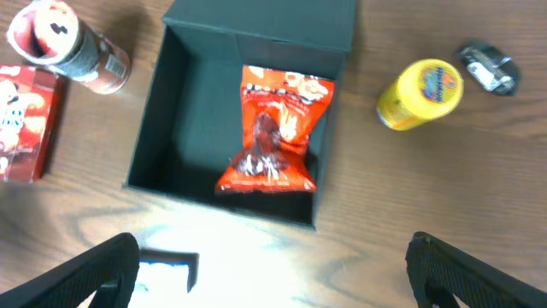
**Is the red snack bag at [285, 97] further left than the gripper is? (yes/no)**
no

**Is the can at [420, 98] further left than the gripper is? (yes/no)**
no

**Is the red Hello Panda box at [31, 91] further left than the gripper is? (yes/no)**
yes

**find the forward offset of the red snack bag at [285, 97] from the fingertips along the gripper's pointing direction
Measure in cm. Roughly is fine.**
24

